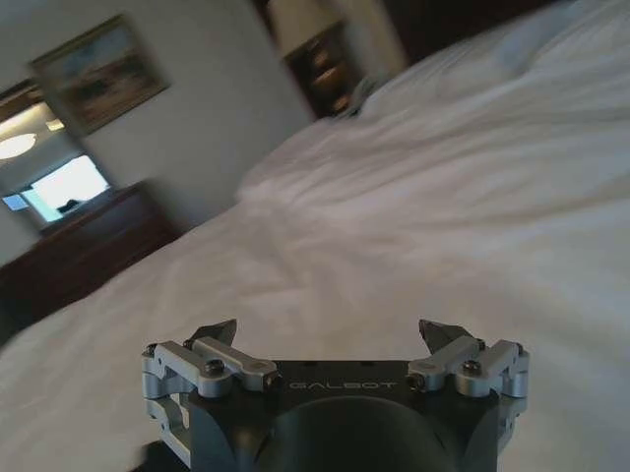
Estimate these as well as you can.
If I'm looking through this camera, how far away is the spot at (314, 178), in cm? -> 81.0 cm
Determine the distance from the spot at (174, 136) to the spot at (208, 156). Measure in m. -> 0.317 m
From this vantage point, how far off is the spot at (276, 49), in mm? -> 3329 mm
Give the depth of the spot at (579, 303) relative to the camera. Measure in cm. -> 28.7 cm
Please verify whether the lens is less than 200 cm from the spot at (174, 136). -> no
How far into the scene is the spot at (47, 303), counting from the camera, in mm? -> 2757 mm
